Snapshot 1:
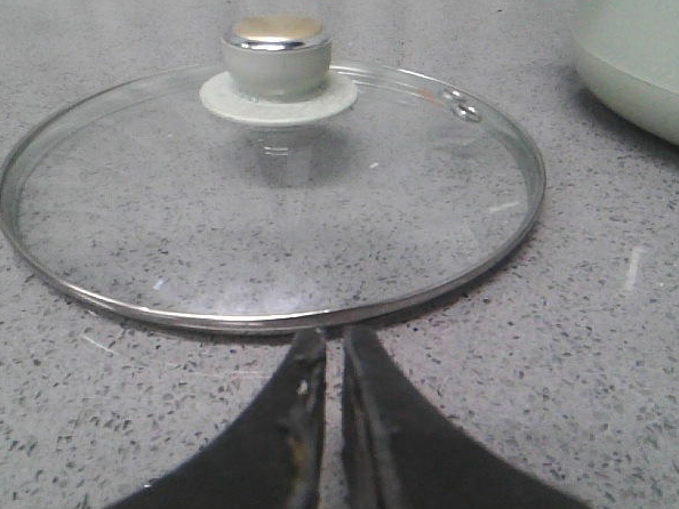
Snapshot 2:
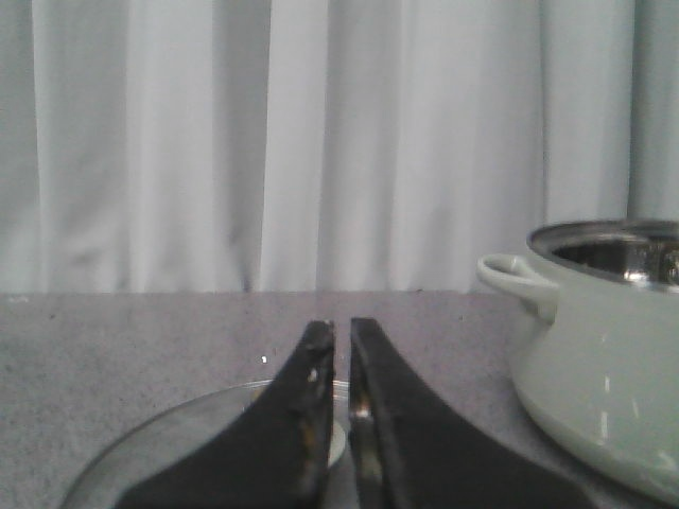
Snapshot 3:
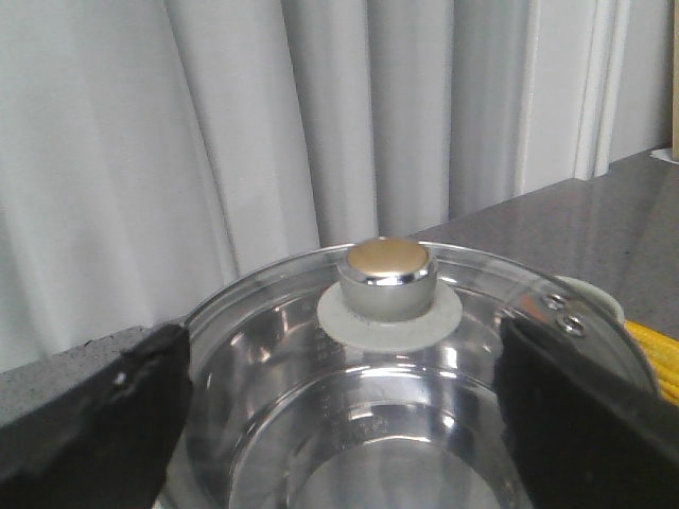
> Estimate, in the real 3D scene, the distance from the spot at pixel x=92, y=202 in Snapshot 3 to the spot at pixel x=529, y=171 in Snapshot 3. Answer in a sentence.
The distance of the spot at pixel x=92, y=202 in Snapshot 3 from the spot at pixel x=529, y=171 in Snapshot 3 is about 59.2 centimeters.
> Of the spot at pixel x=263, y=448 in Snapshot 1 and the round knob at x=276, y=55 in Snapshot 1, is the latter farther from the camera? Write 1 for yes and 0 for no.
1
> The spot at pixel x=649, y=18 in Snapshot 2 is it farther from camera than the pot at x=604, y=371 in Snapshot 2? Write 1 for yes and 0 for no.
1
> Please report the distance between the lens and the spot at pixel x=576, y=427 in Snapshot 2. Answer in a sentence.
Seen from the camera, the spot at pixel x=576, y=427 in Snapshot 2 lies at a depth of 32.0 centimeters.
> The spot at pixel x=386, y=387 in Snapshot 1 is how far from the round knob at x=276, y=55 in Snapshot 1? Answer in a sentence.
Measured in 3D, the distance from the round knob at x=276, y=55 in Snapshot 1 to the spot at pixel x=386, y=387 in Snapshot 1 is 19.7 centimeters.
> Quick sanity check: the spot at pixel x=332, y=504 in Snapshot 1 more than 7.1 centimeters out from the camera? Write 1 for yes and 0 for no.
1
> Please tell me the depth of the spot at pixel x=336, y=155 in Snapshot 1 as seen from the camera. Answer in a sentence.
The distance from the camera to the spot at pixel x=336, y=155 in Snapshot 1 comes out to 28.5 centimeters.
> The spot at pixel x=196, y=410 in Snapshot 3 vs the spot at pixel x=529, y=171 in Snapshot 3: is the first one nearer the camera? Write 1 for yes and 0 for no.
1
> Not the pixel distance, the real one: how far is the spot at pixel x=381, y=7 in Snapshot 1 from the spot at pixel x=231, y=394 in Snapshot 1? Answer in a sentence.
Between the spot at pixel x=381, y=7 in Snapshot 1 and the spot at pixel x=231, y=394 in Snapshot 1, the distance is 45.5 centimeters.
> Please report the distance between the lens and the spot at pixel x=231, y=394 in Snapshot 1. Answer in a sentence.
Looking through the camera, the spot at pixel x=231, y=394 in Snapshot 1 is about 16.8 centimeters away.
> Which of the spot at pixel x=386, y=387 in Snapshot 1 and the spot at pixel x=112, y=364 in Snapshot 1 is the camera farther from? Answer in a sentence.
Of the two, the spot at pixel x=386, y=387 in Snapshot 1 and the spot at pixel x=112, y=364 in Snapshot 1, the farther is the spot at pixel x=112, y=364 in Snapshot 1.
